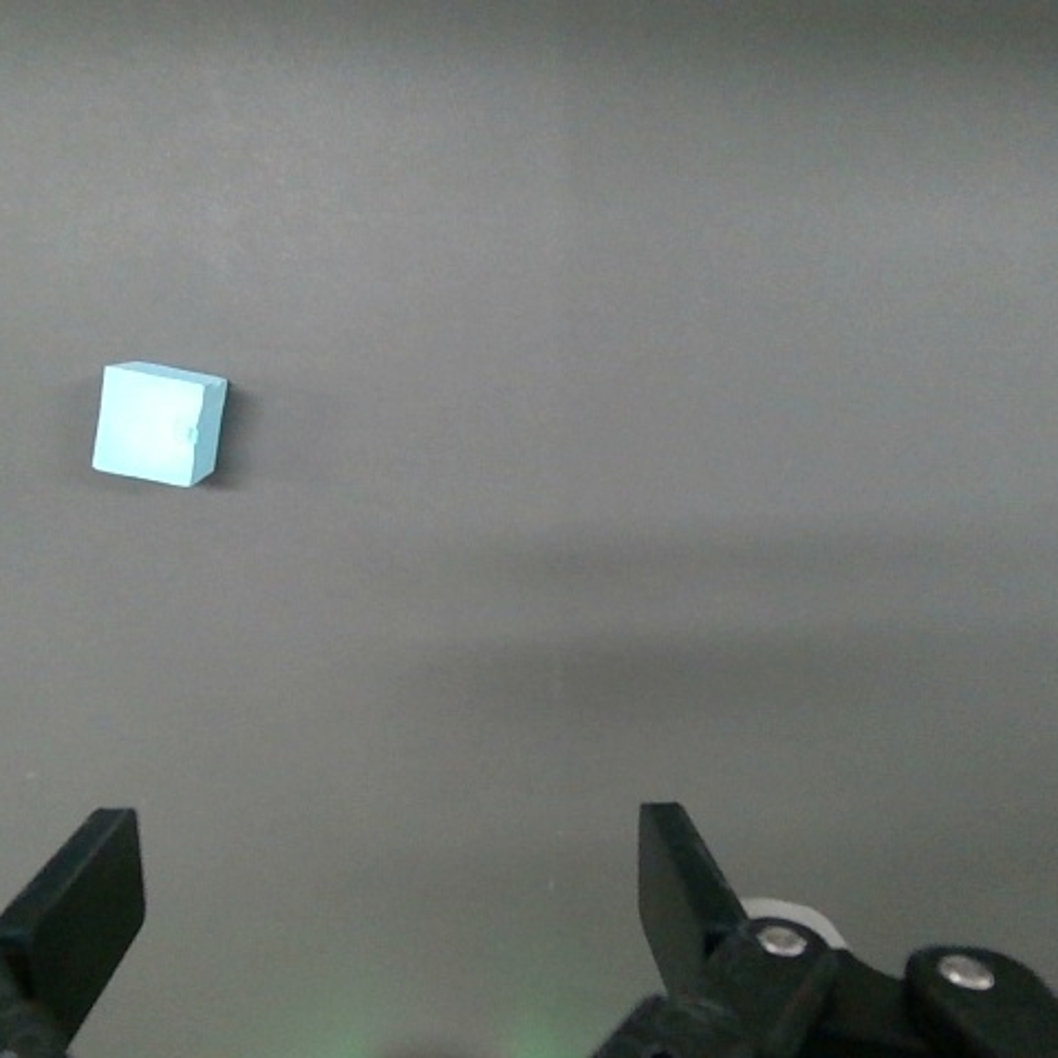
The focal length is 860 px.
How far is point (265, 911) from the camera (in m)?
0.634
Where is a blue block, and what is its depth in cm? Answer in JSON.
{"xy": [159, 413], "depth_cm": 49.5}
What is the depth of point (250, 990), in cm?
65.0
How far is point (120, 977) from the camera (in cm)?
64.7
